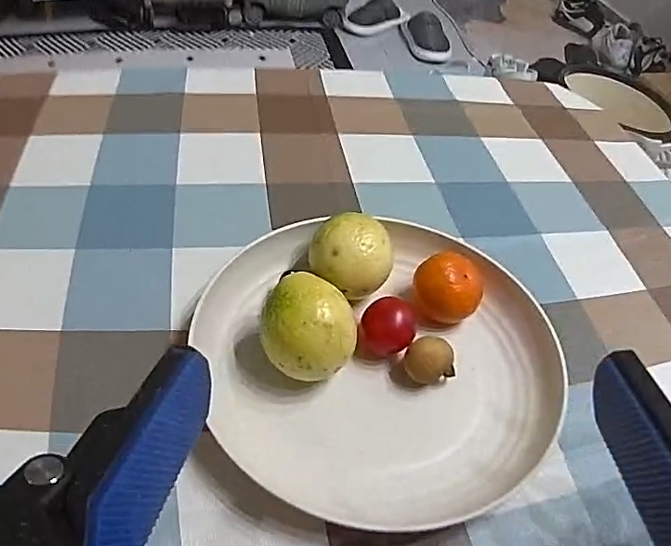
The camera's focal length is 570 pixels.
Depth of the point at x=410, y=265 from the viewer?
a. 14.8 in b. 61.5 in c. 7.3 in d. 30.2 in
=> a
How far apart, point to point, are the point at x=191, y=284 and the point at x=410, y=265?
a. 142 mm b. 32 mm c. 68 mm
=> a
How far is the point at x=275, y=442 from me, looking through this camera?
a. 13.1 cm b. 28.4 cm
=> b
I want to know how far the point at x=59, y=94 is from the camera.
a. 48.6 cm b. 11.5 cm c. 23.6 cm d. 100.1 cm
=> a
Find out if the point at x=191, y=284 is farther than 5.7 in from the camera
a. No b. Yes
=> b
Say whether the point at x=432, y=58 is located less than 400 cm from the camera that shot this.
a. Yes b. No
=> a
